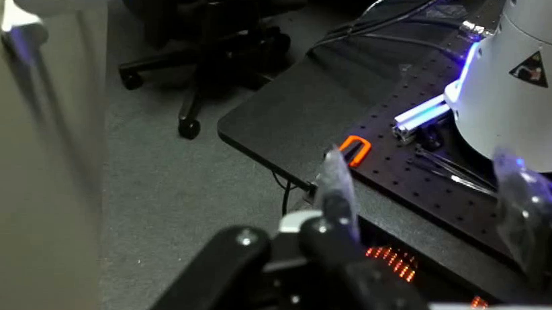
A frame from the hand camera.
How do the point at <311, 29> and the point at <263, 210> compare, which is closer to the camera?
The point at <263, 210> is in front.
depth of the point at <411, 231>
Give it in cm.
Its depth is about 48.7cm.
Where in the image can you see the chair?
<215, 0>
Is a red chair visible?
No.
